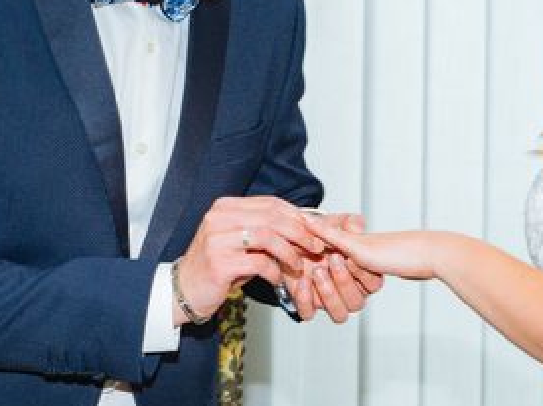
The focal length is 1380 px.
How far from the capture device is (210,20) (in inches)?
75.6

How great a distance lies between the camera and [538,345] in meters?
1.58

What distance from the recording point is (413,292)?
130 inches

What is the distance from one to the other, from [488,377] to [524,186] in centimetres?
47

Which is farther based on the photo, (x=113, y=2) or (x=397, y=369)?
(x=397, y=369)

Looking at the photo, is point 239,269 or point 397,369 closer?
point 239,269

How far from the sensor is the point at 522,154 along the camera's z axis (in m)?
3.27

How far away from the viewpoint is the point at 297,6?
6.70 feet

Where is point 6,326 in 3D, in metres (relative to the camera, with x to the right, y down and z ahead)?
(-0.31, 0.15, 1.65)

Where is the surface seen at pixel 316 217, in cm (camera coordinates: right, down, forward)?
(6, 2, 188)

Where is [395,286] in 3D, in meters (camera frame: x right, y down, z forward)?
(0.30, 0.20, 3.31)

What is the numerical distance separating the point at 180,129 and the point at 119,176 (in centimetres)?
12

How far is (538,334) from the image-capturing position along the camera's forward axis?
1576 mm

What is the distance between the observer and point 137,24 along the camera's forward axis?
1862mm

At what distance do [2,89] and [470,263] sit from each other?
61 cm

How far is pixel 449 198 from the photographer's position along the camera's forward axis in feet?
10.8

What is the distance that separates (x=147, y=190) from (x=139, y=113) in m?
0.10

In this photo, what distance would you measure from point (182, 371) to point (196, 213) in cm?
22

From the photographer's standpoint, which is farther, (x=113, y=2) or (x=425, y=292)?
(x=425, y=292)

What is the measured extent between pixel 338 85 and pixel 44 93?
1612 mm

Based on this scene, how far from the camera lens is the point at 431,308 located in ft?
10.9
